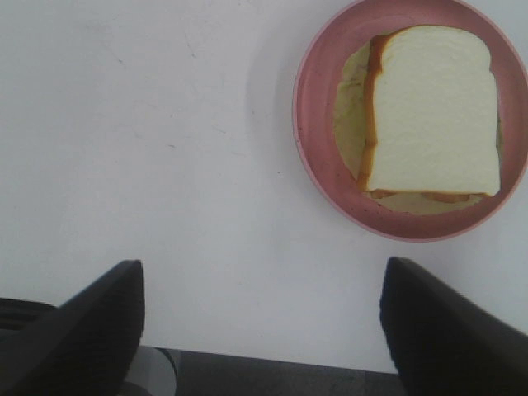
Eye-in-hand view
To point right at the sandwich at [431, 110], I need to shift 13.8 centimeters right and 0.8 centimeters up.
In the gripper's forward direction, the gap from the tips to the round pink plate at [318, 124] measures 24.7 centimeters.
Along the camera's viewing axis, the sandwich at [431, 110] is 32.9 centimeters out.
